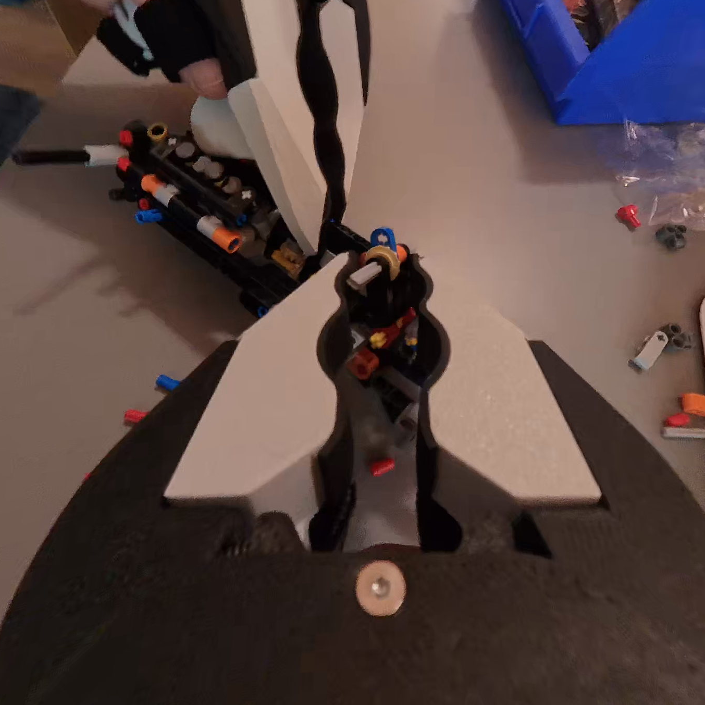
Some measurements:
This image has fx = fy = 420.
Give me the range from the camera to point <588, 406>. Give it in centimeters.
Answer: 7.7 centimeters
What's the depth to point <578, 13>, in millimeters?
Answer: 244 millimeters
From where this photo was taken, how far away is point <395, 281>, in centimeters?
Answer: 14.0 centimeters
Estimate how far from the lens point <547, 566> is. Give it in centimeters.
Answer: 5.4 centimeters
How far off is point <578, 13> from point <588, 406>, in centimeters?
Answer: 31.2 centimeters
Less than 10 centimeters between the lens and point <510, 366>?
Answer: Yes
